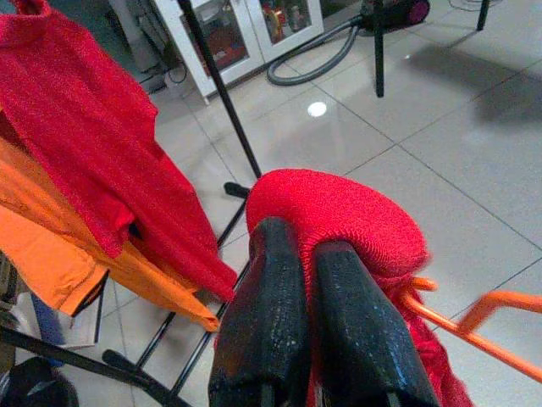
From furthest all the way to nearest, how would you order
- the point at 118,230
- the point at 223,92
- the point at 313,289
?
the point at 223,92, the point at 118,230, the point at 313,289

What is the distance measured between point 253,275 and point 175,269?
2.143 ft

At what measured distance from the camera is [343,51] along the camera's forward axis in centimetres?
136.6

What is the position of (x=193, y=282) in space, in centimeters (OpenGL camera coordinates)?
(-17.3, -17.1, -74.7)

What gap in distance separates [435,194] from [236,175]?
1.996ft

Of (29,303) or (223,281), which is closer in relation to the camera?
(223,281)

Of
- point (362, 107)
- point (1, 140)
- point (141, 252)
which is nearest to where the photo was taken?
point (1, 140)

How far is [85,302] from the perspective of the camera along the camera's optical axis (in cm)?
43.3

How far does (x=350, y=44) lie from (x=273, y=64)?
320 millimetres

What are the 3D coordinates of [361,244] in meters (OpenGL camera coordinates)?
(0.021, -0.010, -0.084)

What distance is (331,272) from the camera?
0.07m

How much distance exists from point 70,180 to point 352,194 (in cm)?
46.4

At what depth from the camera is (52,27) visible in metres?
0.50

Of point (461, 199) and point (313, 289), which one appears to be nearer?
point (313, 289)

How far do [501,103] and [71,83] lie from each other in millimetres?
1129

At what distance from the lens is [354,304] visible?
6.2cm

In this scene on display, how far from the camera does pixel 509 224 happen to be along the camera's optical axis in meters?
0.83

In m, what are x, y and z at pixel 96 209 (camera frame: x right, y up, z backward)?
(-0.250, -0.007, -0.485)

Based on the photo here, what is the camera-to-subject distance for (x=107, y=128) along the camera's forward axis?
53.7 centimetres

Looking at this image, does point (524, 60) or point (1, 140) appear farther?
point (524, 60)

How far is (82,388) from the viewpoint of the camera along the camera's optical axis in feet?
2.93

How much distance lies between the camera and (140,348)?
0.89 meters

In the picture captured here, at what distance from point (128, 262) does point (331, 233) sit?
524 millimetres
